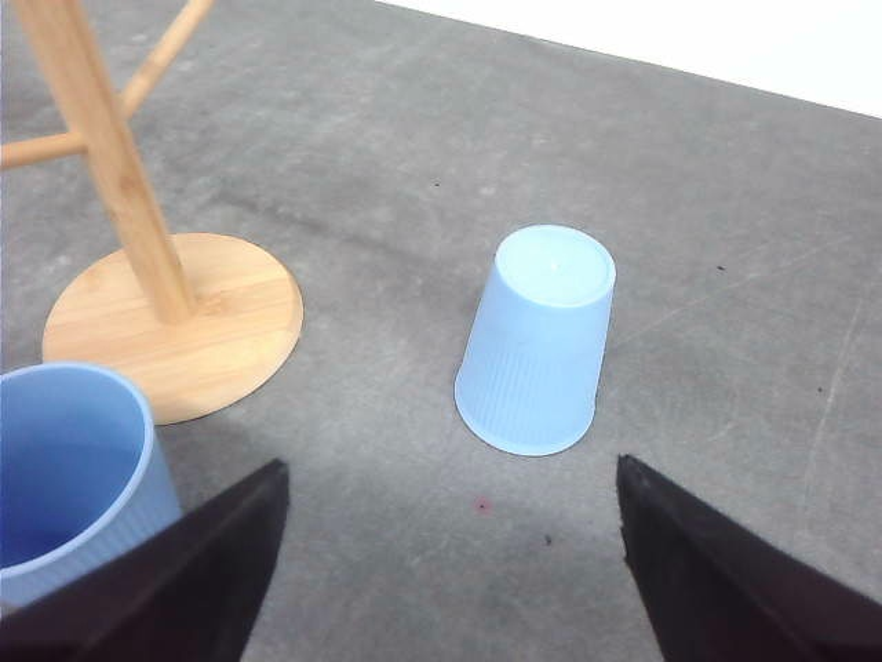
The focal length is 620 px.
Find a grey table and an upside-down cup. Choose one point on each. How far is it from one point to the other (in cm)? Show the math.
Grey table: at (717, 207), depth ≈ 50.4 cm
Upside-down cup: at (538, 344), depth ≈ 29.2 cm
Difference across the image ≈ 20.2 cm
Depth difference = 50.4 − 29.2 = 21.2 cm
Straight-line distance = √(difference across the image² + depth difference²) = √(20.2² + 21.2²) = 29.3 cm
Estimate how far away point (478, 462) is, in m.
0.344
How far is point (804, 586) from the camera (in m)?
0.078
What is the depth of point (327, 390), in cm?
36.8
